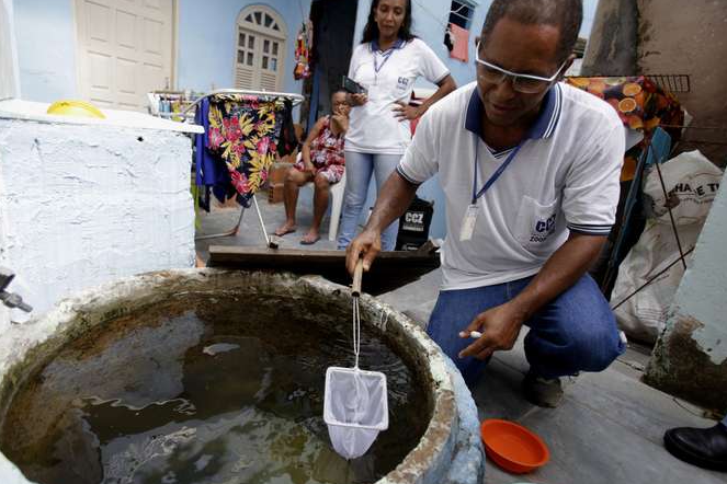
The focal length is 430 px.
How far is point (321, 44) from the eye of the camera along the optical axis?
738cm

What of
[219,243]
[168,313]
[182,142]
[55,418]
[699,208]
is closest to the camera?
[55,418]

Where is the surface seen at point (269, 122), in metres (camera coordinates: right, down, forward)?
(-0.71, -0.90, 3.22)

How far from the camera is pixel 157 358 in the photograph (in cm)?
143

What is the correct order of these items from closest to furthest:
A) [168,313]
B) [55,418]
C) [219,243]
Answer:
[55,418], [168,313], [219,243]

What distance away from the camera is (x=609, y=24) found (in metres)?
4.10

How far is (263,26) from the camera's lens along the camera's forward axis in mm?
7162

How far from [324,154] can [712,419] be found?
3469 mm

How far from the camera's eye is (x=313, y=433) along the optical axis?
51.5 inches

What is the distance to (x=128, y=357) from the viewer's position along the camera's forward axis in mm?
1366

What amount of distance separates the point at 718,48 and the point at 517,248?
321 centimetres

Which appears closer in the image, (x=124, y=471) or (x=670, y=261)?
(x=124, y=471)

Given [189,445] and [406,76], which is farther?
[406,76]

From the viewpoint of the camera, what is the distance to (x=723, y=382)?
2.23 m

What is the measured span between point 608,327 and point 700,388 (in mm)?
1064

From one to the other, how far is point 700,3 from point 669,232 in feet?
6.65

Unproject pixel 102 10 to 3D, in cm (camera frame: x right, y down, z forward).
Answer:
(-351, -311, 573)

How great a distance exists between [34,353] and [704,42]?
4863 mm

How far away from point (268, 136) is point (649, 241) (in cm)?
295

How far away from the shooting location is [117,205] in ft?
6.46

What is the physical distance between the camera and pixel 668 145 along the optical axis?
3.68 metres

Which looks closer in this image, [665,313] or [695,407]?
[695,407]

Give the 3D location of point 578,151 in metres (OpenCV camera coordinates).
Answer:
(0.79, -0.33, 1.63)
